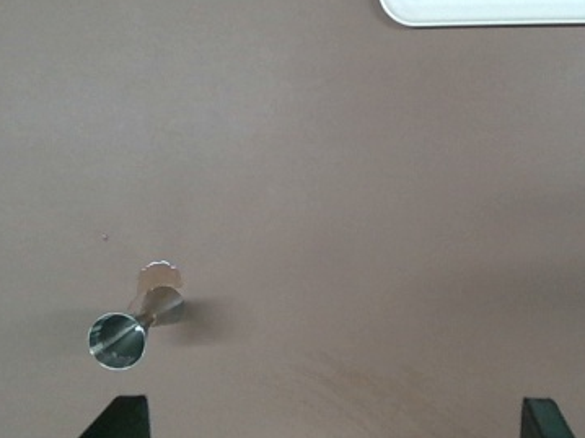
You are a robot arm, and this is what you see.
Need depth of the spot at (124, 28) from the camera.
[a] 286 millimetres
[b] 1338 millimetres
[c] 132 millimetres
[d] 618 millimetres
[d] 618 millimetres
Check whether the distance from the camera to the spot at (126, 49) exceeds 300 millimetres.
[a] No
[b] Yes
[b] Yes
Between the spot at (362, 417) and the spot at (126, 49), how far is it?
[a] 297 millimetres
[b] 428 millimetres
[b] 428 millimetres
How far is the spot at (17, 404) from the spot at (124, 28)?
[a] 391 millimetres
[b] 680 millimetres
[a] 391 millimetres
How far is the spot at (471, 87) to the spot at (403, 7)?
[a] 99 millimetres
[b] 53 millimetres
[a] 99 millimetres
Which one is more distant from the lens: the spot at (403, 7) or the spot at (17, 404)?
[a] the spot at (17, 404)
[b] the spot at (403, 7)
[a] the spot at (17, 404)
Please tell me the depth of the spot at (186, 311) as seen from the camera.
[a] 647 millimetres
[b] 2730 millimetres
[c] 1329 millimetres
[a] 647 millimetres
does the camera sit more than 400 millimetres from the spot at (471, 87)
[a] No
[b] Yes
[b] Yes
